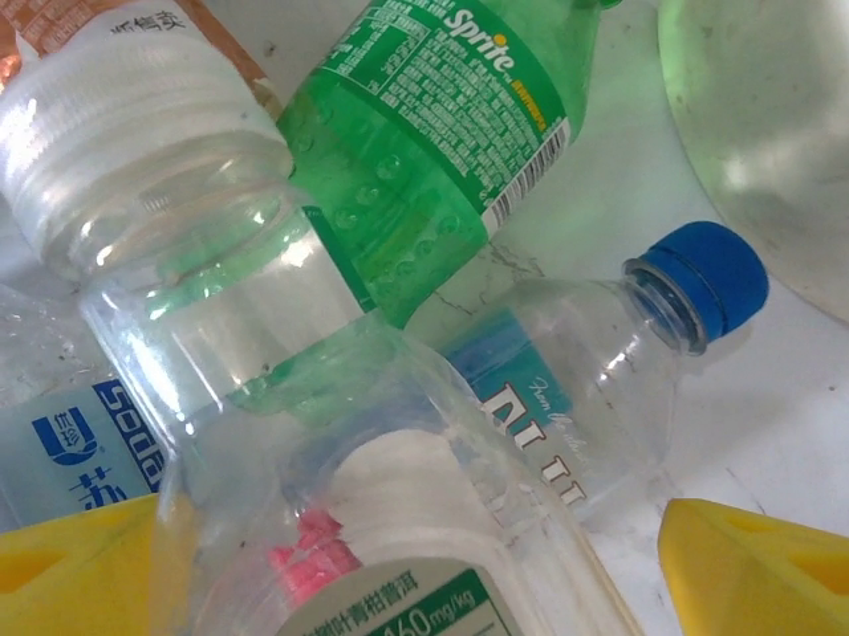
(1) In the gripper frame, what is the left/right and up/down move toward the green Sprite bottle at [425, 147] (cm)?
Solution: 0.1 cm left and 5.9 cm up.
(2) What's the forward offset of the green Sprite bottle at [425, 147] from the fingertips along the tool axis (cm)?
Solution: 4.4 cm.
